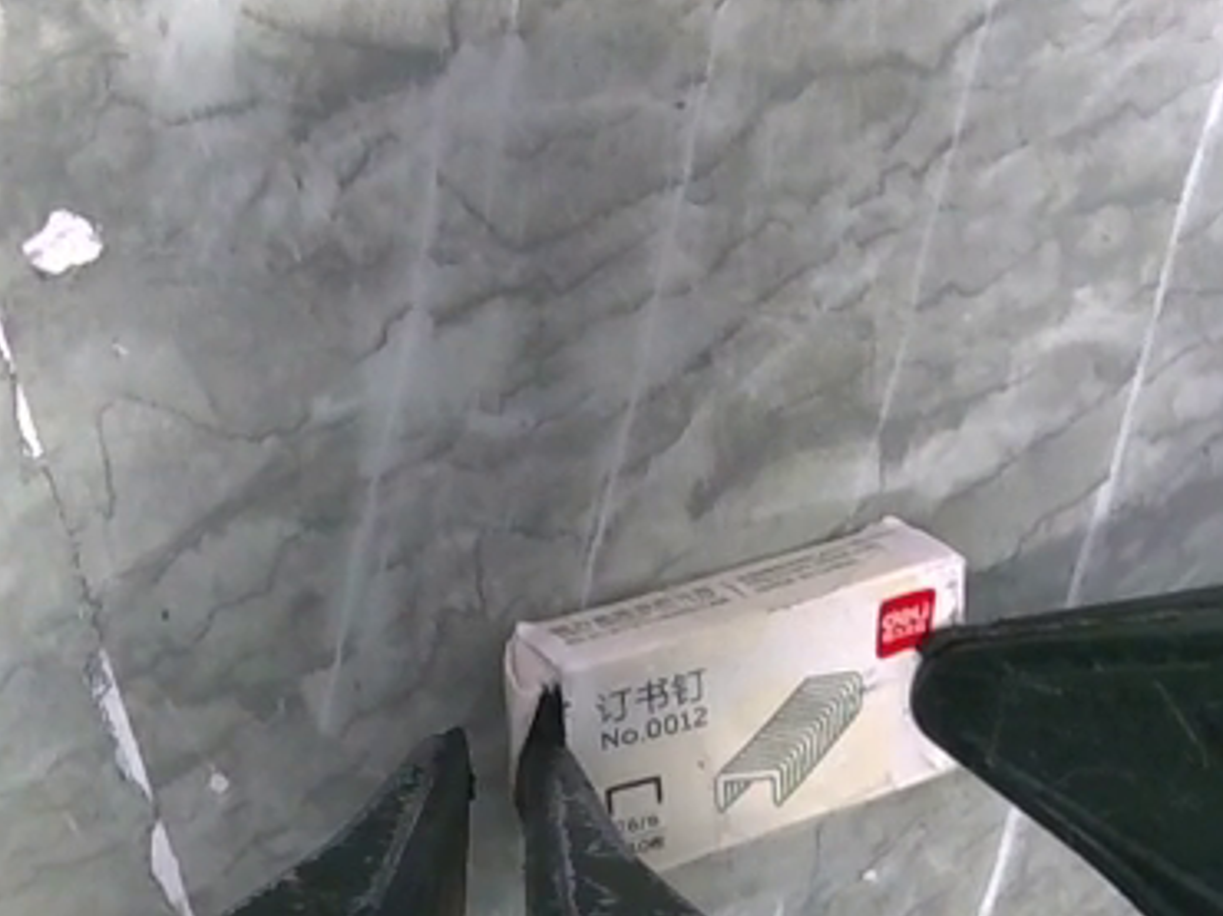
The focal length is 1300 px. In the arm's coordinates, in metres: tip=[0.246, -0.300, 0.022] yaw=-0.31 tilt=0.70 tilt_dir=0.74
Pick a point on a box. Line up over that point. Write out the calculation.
Box: at (738, 702)
Where the gripper would land: (465, 734)
Error right in the picture: about 0.028 m
Error up in the picture: about 0.006 m
Picture right, in the arm's axes = (cos(yaw), sin(yaw)) = (cos(-0.31), sin(-0.31)) = (0.952, -0.305)
Picture up, in the arm's axes = (-sin(yaw), cos(yaw)) = (0.305, 0.952)
Move = error right * picture right + error up * picture up = 0.028 * (0.952, -0.305) + 0.006 * (0.305, 0.952) = (0.028, -0.003) m
Target = tip + move = (0.246, -0.300) + (0.028, -0.003) = (0.274, -0.303) m
Length of the move = sqrt(0.028^2 + (-0.003)^2) = 0.028 m
Lined up before the move (within 0.02 m)? 0.028 >= 0.02, so no
